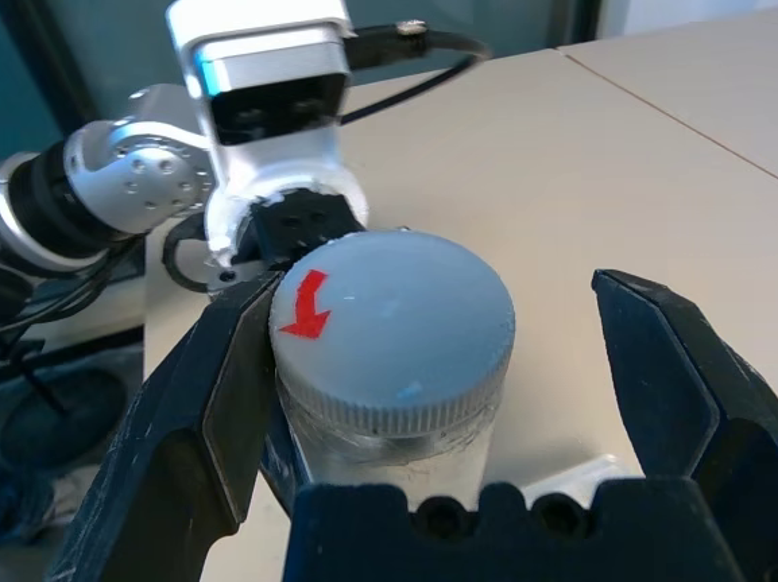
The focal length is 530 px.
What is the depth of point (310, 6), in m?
0.179
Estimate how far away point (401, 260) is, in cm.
12.6
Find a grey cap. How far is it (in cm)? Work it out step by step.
Pixel: (391, 322)
Endpoints: (271, 333), (514, 333)
Apparent size = 514 - 271 = 243 px
True size ≈ 4.9 cm
Depth = focal length · true size / apparent size = 530 · 4.9 / 243 = 10.7 cm
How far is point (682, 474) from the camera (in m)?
0.087
